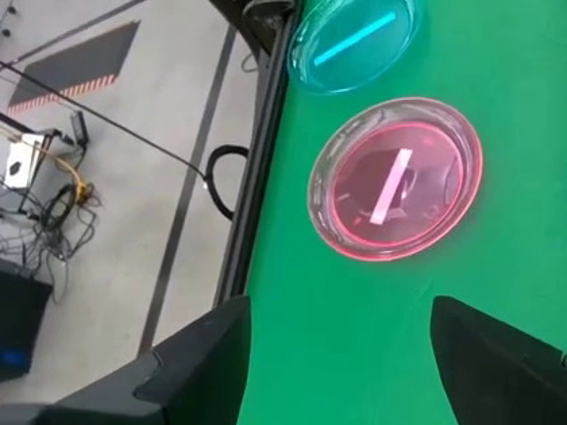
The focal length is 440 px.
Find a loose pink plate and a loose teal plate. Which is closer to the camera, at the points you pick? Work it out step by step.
Loose pink plate: at (396, 180), depth ≈ 38.4 cm
Loose teal plate: at (353, 30), depth ≈ 48.5 cm
Compare the depths: 38.4 < 48.5
Closer to the camera: loose pink plate
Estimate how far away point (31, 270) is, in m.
2.38
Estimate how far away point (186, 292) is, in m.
1.76
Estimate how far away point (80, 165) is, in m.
2.62
